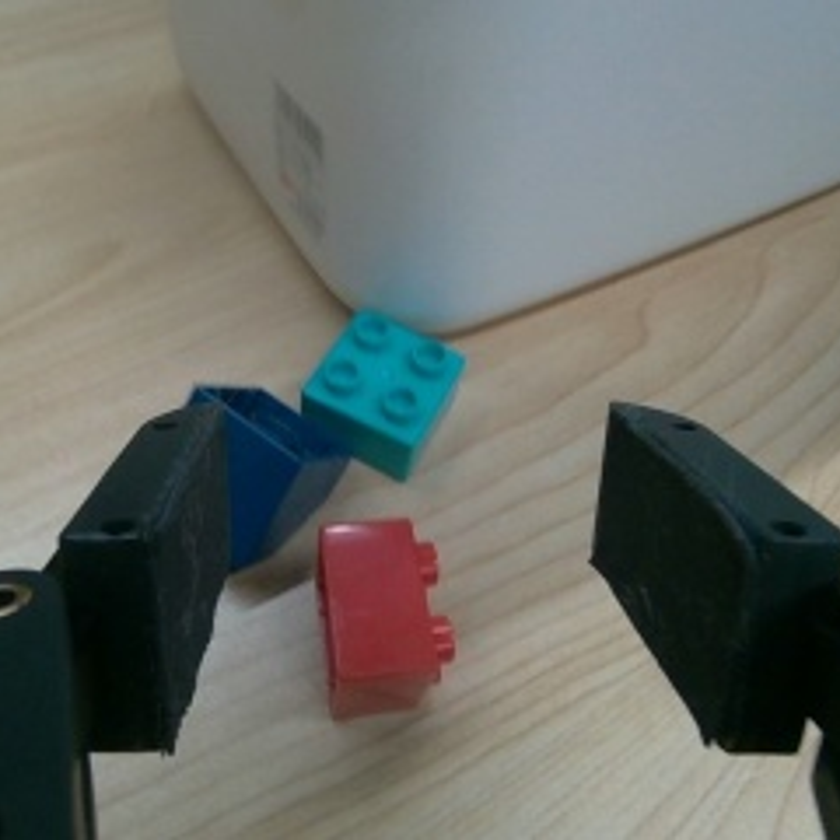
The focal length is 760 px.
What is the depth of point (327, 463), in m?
0.177
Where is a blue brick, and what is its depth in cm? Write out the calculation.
Location: (383, 383)
Opposite edges: (326, 357), (435, 421)
Span in the image = √((435 - 326)² + (421 - 357)²) = 126 px
True span ≈ 3.1 cm
Depth = focal length × true span / span in the image = 760 × 3.1 / 126 = 18.7 cm
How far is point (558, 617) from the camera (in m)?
0.179
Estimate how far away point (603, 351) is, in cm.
22.4
